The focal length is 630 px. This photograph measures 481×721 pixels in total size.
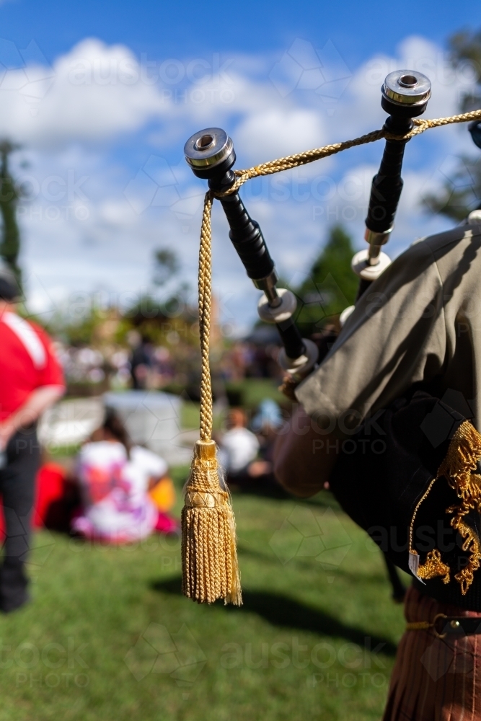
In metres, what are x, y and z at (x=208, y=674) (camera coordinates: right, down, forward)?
(-0.16, 1.53, 3.10)

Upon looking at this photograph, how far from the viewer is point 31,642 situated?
3363 millimetres

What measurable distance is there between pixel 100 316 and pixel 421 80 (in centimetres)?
1831

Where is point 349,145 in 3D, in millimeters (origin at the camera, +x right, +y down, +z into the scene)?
(216, -428, 1261)

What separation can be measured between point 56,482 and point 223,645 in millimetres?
2726

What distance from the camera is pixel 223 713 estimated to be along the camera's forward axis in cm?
278

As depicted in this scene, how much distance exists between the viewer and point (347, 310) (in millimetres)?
1603

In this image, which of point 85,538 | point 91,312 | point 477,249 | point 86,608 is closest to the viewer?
point 477,249

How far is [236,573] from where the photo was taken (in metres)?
1.25

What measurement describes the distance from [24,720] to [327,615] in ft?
5.86

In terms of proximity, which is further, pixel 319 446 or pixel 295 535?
pixel 295 535

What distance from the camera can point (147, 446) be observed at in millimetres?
8344

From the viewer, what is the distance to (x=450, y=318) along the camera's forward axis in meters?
1.16

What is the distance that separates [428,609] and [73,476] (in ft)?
15.8

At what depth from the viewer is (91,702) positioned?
2.85 m

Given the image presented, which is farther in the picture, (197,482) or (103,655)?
(103,655)

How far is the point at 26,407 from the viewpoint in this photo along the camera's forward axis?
3.63m

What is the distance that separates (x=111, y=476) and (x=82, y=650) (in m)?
1.97

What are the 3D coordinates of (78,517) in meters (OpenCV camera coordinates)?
(-1.37, 1.33, 5.37)

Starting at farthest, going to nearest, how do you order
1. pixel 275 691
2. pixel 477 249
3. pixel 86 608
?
pixel 86 608 > pixel 275 691 > pixel 477 249

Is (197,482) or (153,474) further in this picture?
(153,474)

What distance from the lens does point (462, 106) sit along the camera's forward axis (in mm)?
2037

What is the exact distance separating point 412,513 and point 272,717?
203cm
